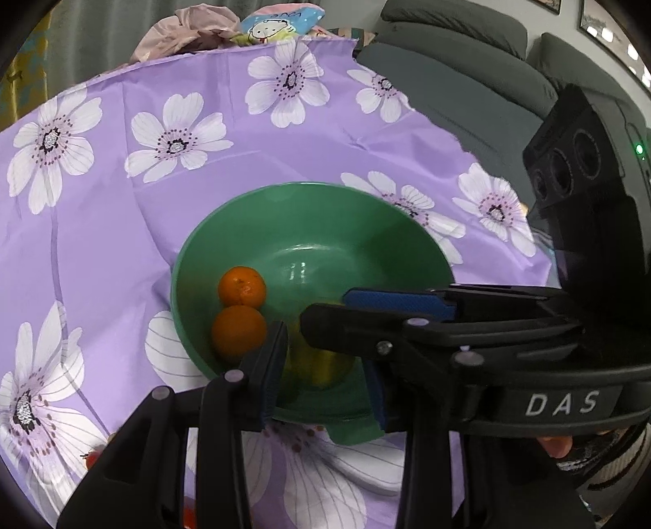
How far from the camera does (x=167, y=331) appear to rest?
161 millimetres

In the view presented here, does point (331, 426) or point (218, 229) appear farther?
point (218, 229)

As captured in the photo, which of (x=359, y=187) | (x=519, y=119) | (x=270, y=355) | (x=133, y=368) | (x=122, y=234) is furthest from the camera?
(x=519, y=119)

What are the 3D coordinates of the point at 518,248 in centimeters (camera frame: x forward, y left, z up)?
(40.5, -39.7, 3.4)

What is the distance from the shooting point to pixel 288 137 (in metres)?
0.525

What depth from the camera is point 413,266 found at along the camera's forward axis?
22.5cm

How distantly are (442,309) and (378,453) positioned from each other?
0.116 m

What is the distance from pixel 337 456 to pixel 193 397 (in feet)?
0.418

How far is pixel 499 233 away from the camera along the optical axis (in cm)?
42.3

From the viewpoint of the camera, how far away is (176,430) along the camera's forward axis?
2.03 inches

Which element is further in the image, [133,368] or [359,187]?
[359,187]

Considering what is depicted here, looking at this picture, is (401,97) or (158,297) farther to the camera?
(401,97)

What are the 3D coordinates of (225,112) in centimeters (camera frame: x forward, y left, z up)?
(47.6, 23.3, 35.4)

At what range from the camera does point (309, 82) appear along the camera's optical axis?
1.714 ft

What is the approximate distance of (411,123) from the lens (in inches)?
21.28

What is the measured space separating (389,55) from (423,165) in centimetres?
44.8

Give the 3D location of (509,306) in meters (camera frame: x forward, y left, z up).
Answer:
(0.097, -0.089, -0.020)

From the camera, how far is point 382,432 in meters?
0.105

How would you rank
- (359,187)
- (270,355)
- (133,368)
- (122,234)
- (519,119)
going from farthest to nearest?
(519,119) → (359,187) → (122,234) → (133,368) → (270,355)

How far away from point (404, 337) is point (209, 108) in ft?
1.966

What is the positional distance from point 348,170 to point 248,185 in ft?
0.676

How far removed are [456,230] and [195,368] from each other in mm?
422

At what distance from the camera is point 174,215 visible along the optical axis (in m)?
0.281
